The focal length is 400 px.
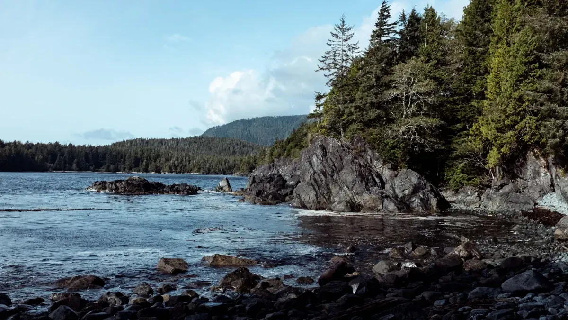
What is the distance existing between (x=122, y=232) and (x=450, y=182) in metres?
37.1

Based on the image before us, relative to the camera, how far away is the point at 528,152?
132 feet

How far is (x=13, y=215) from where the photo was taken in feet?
115

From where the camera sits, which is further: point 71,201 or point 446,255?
point 71,201

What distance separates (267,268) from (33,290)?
8645mm

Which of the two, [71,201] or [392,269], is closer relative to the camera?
[392,269]

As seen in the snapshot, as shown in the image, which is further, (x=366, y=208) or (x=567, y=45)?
(x=366, y=208)

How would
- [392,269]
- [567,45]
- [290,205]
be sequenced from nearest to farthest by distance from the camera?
1. [392,269]
2. [567,45]
3. [290,205]

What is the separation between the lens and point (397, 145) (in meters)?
47.3

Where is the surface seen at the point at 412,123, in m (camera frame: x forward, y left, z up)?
(46.09, -14.91, 4.17)

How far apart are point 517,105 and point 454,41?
65.0 ft

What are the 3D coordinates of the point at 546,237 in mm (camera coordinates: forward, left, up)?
(23078, -15271, -4481)

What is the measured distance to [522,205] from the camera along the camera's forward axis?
35.3m

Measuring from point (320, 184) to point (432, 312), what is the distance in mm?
36964

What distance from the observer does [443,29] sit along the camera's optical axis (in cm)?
6356

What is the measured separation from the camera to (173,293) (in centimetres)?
1338

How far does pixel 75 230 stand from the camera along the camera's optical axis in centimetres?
2783

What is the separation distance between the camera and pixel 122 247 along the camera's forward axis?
21.9m

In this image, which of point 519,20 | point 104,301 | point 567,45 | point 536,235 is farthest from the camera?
point 519,20

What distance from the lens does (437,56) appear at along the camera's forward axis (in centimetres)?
5378

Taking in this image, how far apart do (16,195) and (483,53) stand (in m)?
69.7

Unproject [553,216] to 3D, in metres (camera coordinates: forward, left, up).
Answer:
(30.20, -20.45, -4.28)

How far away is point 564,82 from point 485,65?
1415 cm
